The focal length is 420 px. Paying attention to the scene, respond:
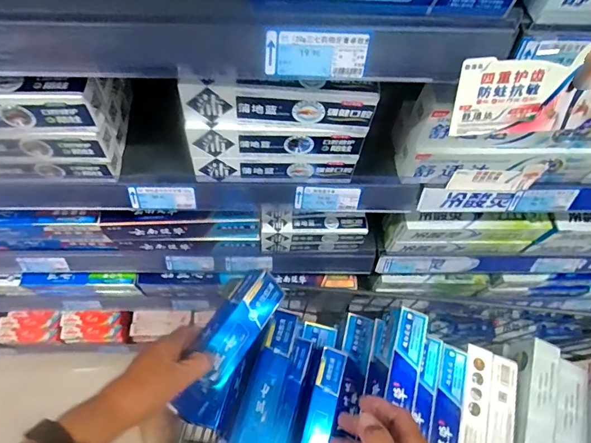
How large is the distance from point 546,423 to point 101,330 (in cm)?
96.0

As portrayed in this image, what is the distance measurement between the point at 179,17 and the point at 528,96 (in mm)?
295

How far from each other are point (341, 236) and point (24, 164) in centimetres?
44.9

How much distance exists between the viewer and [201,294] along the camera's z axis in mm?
907

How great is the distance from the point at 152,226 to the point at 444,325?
833 mm

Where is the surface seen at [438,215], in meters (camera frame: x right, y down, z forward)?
(0.221, -0.009, 0.668)

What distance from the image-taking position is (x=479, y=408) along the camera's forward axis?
619 millimetres

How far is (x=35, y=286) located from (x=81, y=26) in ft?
2.26

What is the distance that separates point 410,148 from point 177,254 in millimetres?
415

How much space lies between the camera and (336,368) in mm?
638

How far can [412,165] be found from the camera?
50.9cm

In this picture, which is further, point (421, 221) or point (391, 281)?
point (391, 281)

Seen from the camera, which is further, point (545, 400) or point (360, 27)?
point (545, 400)

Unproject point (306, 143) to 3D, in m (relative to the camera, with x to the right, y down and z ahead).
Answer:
(0.011, -0.085, 0.461)

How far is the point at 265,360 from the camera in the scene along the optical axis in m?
0.59

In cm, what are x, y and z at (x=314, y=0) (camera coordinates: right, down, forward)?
(1.4, -16.9, 32.2)

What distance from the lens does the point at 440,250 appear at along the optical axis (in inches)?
28.95

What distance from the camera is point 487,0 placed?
327mm

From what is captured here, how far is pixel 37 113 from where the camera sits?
387mm

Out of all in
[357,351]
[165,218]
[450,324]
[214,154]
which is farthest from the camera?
[450,324]

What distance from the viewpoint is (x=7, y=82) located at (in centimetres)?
37.2

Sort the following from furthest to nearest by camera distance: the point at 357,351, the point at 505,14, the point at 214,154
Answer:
1. the point at 357,351
2. the point at 214,154
3. the point at 505,14

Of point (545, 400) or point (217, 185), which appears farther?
point (545, 400)
